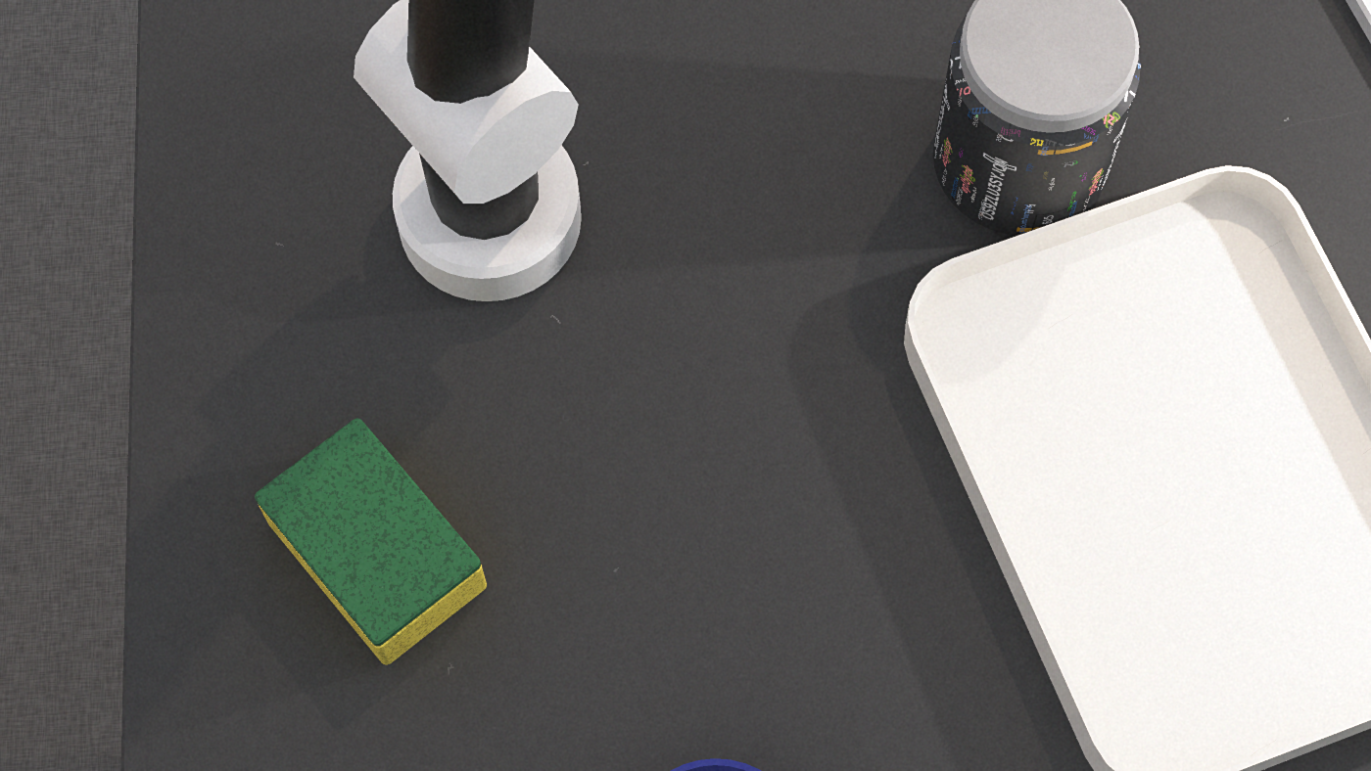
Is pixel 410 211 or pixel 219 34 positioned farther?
pixel 219 34

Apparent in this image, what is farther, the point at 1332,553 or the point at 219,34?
the point at 219,34

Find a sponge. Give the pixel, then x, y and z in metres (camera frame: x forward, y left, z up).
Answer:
(371, 540), at (1.107, 0.145, -0.072)

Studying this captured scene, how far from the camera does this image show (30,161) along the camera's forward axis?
2138 millimetres

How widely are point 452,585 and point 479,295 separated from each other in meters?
0.160

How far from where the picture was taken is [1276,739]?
1104 mm

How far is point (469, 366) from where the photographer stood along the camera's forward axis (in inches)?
46.51

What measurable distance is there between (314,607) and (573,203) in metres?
0.232

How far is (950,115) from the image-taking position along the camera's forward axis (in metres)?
1.148

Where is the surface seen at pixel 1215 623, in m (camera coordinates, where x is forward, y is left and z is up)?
(1.125, -0.248, -0.112)

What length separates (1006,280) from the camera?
119.3 centimetres

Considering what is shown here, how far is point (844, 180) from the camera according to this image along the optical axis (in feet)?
3.996

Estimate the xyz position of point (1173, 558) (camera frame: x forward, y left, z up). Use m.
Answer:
(1.138, -0.231, -0.082)

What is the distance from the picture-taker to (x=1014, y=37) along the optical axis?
3.640ft

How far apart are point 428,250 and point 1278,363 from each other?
16.48 inches

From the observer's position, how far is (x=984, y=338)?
1181 millimetres

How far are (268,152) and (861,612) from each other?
0.384 m
